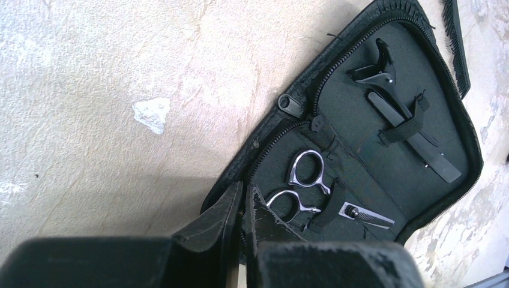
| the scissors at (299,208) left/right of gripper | right |
